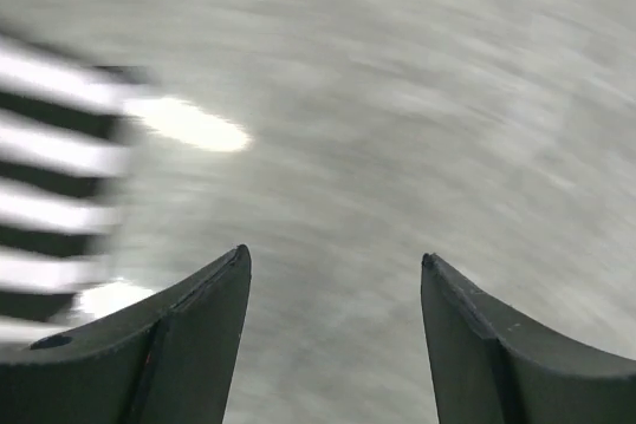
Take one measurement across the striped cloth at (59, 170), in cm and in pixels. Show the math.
Actual size ≈ 16.1 cm
Edges: (59, 51), (59, 310)
Apparent size = 310 - 51 = 259 px
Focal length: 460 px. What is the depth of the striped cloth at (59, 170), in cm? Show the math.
Depth = focal length · actual size / apparent size = 460 · 16.1 / 259 = 28.6 cm
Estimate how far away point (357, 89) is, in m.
0.331
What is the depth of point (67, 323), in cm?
29.0
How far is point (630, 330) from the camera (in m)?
0.413
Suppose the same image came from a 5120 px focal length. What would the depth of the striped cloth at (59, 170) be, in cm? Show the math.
Depth = focal length · actual size / apparent size = 5120 · 16.1 / 259 = 318.3 cm
